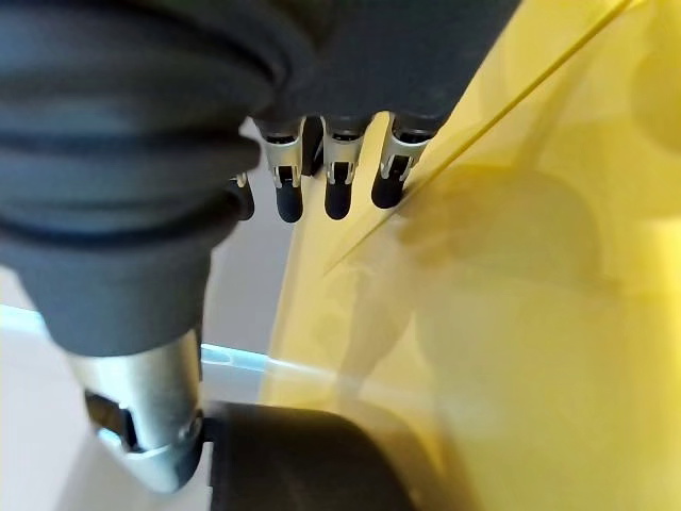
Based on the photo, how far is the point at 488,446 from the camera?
10.3 cm

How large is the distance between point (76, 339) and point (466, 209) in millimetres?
131

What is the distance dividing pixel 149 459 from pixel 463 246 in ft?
0.402

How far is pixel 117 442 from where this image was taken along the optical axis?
0.258 feet

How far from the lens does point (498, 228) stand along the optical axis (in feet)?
0.385

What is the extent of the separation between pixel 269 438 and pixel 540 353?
0.305 feet

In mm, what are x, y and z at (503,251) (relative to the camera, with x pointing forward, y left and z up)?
(113, -60, 7)

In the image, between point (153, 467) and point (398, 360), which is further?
point (398, 360)

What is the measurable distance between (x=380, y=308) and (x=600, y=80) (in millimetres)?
123

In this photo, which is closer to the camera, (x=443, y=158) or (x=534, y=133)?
(x=534, y=133)

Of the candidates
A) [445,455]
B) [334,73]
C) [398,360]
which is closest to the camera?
[334,73]

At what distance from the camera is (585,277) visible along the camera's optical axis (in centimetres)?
8.7

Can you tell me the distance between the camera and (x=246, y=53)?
0.049m

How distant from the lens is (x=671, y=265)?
2.80 inches

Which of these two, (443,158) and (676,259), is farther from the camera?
(443,158)

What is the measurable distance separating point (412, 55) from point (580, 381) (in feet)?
0.279

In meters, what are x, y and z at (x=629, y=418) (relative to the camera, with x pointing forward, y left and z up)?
(0.072, -0.066, -0.032)

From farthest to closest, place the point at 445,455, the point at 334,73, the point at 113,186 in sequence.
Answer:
the point at 445,455 → the point at 334,73 → the point at 113,186

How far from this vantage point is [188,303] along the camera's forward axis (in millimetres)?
66

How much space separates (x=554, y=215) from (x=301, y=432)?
0.375ft

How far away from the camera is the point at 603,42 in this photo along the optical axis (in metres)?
0.095

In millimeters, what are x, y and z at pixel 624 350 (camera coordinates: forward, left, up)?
(76, -68, -18)

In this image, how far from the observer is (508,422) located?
0.099 meters
